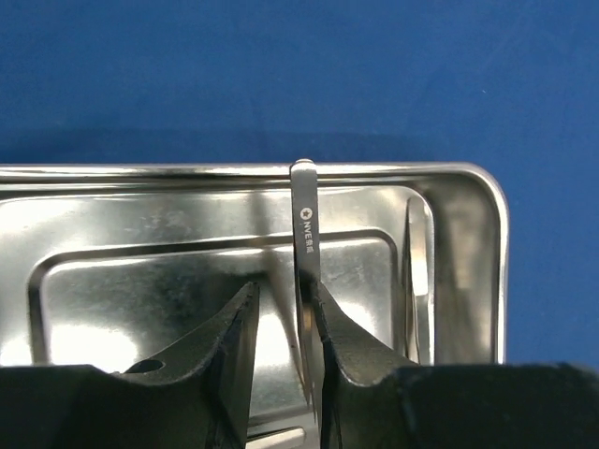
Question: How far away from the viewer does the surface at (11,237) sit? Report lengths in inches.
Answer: 5.7 in

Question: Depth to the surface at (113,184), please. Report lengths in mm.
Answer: 150 mm

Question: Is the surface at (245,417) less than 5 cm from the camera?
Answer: nope

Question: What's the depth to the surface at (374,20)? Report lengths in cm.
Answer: 18.9 cm

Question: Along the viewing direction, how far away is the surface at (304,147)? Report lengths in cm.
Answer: 18.1 cm

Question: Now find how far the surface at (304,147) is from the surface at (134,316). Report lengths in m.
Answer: 0.111 m

